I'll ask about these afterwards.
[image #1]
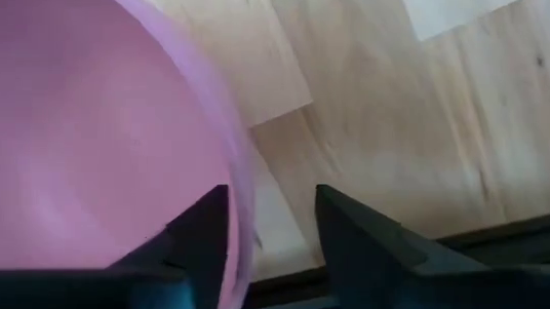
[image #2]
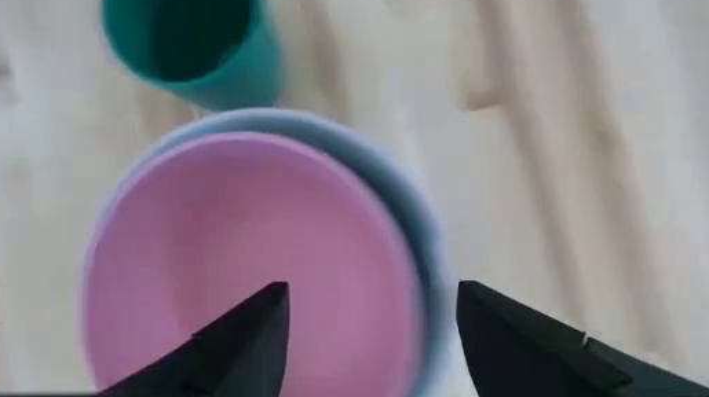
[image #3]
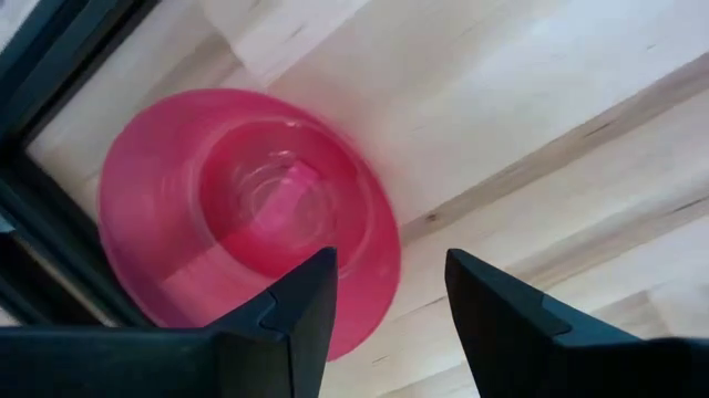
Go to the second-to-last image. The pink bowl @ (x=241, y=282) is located 16 cm from the end effector's fingertips.
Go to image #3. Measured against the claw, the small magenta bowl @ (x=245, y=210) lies left.
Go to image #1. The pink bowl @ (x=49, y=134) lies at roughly 15 cm from the camera.
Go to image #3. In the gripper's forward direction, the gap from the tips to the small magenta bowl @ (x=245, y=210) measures 7 cm.
